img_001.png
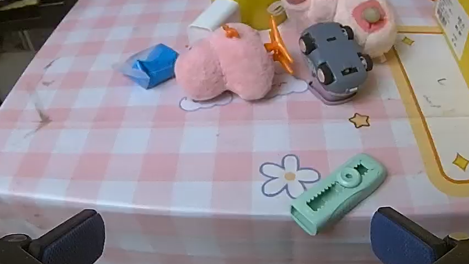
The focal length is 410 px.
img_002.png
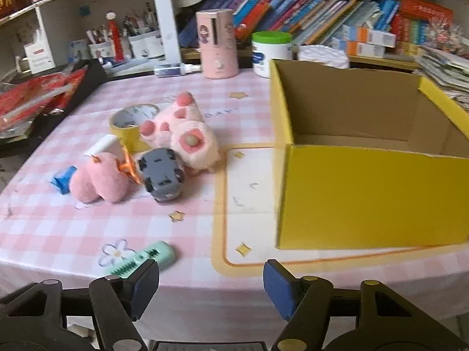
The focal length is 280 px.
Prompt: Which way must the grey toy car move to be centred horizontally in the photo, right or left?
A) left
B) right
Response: B) right

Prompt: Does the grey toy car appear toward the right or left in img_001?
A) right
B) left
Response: A) right

